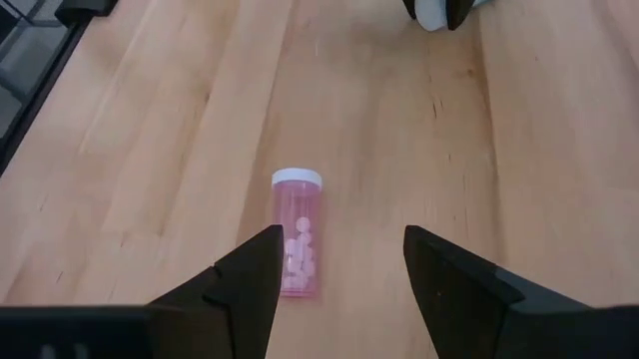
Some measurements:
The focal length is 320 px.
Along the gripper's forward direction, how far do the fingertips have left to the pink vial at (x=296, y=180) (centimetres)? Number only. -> 5.8
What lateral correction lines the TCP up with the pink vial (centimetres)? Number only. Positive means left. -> +2.3
